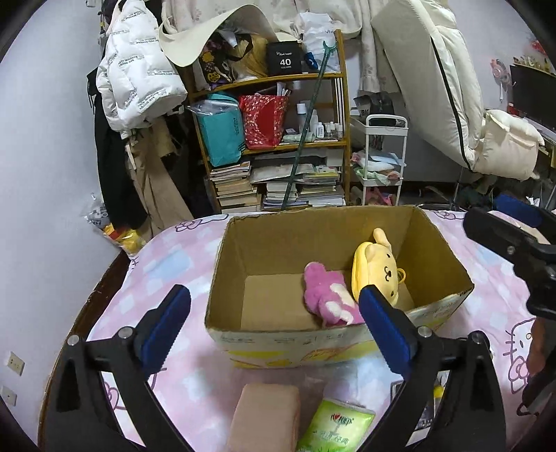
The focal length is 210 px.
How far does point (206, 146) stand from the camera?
893mm

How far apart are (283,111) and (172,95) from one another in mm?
502

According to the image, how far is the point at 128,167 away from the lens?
2.485 ft

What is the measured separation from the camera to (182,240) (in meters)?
0.435

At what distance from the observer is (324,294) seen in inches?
8.81

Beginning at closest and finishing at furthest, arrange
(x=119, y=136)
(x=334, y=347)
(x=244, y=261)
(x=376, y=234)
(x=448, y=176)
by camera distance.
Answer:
1. (x=334, y=347)
2. (x=376, y=234)
3. (x=244, y=261)
4. (x=119, y=136)
5. (x=448, y=176)

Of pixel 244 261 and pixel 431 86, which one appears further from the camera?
pixel 431 86

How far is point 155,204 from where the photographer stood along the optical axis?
3.087 feet

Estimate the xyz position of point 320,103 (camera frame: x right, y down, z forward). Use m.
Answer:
(0.244, -0.659, 0.992)

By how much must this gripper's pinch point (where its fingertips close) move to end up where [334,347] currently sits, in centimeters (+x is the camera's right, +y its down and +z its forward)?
(5.1, 6.8, 2.7)

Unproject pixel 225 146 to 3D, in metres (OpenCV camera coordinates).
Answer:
(-0.220, -0.352, 0.878)

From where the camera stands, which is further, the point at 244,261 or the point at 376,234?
the point at 244,261

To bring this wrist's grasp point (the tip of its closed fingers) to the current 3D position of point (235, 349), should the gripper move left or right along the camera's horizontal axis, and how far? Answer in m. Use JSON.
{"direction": "left", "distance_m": 0.033}

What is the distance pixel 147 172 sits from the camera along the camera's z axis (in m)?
0.849

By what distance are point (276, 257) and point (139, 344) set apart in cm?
23.4

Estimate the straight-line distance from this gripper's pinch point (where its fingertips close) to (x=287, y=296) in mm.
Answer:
160

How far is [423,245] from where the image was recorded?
22.5 centimetres

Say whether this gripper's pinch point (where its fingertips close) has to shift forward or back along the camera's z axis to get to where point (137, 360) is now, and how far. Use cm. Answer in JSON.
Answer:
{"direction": "back", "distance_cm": 7.7}

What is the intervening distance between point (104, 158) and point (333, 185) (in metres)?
1.119

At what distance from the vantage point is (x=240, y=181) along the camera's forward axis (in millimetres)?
1007

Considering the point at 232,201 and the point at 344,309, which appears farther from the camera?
the point at 232,201

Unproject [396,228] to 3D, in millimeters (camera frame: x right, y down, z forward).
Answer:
(165, 2, 258)

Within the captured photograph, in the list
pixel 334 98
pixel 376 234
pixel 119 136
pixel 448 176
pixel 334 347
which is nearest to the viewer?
pixel 334 347

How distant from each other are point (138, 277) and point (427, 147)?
159.7 centimetres

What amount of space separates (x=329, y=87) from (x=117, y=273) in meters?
1.562

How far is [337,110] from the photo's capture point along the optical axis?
984 millimetres

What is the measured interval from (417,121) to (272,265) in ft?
3.228
